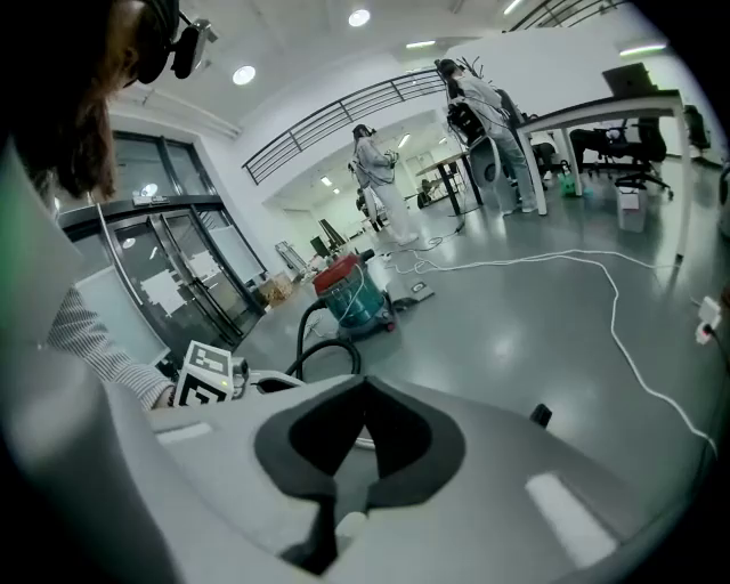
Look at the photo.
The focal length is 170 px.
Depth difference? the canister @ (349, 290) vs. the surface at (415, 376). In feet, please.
Seen from the camera, the canister @ (349, 290) lies further off than the surface at (415, 376) by about 0.8ft.
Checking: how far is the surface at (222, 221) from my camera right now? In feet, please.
The camera's distance to the surface at (222, 221) comes out to 10.0ft.
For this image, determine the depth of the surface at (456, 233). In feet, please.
Looking through the camera, the surface at (456, 233) is about 5.2ft away.
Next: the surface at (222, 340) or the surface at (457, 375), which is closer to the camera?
The surface at (222, 340) and the surface at (457, 375) differ in depth, and the closer of them is the surface at (457, 375).
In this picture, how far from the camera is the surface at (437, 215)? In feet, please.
In camera coordinates, the surface at (437, 215) has a depth of 9.1ft.
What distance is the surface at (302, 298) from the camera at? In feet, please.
From the viewpoint of this photo, the surface at (302, 298) is 8.4ft away.
